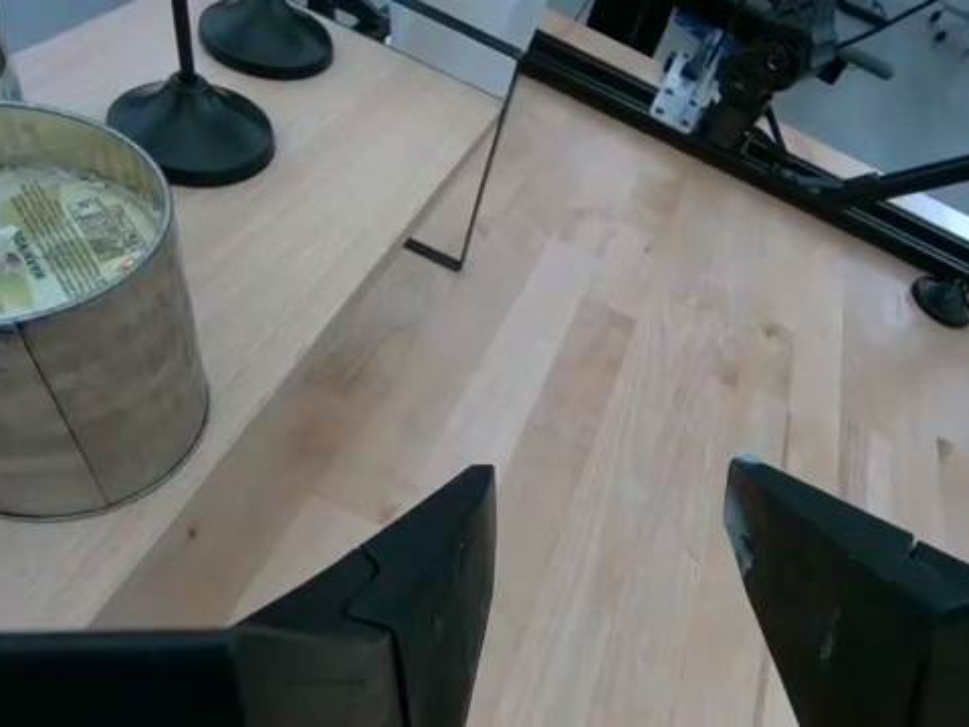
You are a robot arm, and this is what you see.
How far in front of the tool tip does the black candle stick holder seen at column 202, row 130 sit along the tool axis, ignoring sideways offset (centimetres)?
around 20.9 centimetres

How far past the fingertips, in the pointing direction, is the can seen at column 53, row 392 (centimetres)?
around 4.2 centimetres

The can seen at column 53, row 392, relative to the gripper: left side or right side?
left

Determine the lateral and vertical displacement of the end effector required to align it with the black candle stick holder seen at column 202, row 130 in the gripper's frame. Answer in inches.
6.4 inches left, 2.3 inches up

